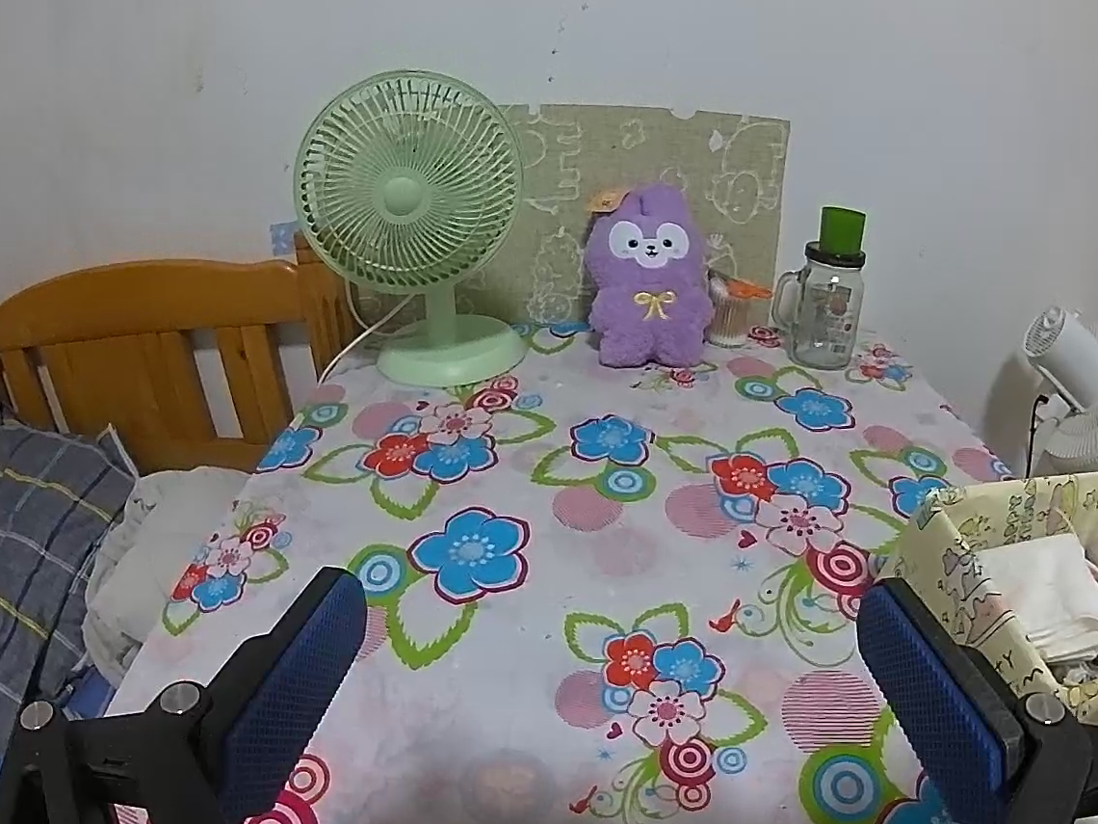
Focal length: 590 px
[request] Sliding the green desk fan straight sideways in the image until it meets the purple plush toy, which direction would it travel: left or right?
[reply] right
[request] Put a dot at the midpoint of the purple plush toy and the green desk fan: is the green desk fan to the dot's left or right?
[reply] left
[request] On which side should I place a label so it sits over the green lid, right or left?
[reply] right
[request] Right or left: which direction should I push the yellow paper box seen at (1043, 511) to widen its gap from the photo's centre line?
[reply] right
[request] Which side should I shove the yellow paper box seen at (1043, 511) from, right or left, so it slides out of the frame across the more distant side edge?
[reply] right
